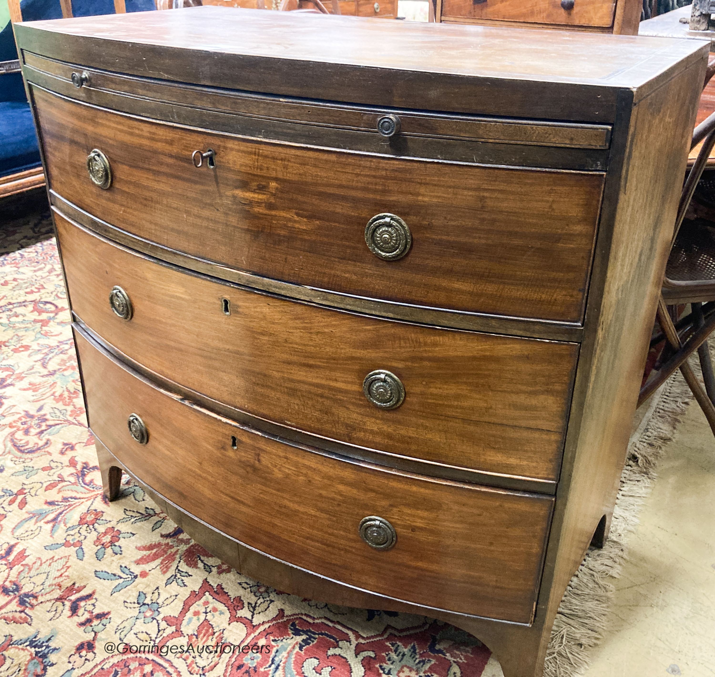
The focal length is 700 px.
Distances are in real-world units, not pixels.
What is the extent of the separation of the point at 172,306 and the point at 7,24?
2.97 meters

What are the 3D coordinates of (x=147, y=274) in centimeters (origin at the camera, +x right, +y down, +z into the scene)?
(-36, -11, 121)

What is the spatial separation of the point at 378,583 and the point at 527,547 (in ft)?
0.89

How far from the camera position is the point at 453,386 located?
97cm

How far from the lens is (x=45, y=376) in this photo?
2.24 m

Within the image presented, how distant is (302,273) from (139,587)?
0.86 meters

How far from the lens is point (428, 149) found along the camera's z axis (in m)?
0.85

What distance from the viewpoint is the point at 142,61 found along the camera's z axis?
3.37 ft

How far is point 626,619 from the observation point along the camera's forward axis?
1.42 meters

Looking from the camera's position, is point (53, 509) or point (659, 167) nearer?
point (659, 167)

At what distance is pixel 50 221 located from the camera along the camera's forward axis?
3.45 metres

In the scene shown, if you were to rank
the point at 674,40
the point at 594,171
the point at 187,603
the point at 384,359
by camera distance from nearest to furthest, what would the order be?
the point at 594,171 < the point at 384,359 < the point at 674,40 < the point at 187,603

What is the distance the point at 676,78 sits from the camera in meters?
0.95

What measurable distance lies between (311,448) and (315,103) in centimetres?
53

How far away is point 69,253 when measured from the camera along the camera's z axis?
4.66 feet

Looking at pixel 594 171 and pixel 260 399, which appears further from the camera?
pixel 260 399

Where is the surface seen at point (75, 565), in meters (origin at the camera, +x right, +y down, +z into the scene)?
(-0.62, 0.50, 1.53)

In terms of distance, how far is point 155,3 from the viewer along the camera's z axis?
4.07m

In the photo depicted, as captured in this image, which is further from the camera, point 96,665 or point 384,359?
point 96,665

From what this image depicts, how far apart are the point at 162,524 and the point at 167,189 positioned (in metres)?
0.88

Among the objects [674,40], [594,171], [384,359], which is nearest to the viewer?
[594,171]

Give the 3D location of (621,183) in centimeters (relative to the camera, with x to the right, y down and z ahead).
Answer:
(30, -18, 81)

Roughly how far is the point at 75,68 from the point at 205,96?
33cm
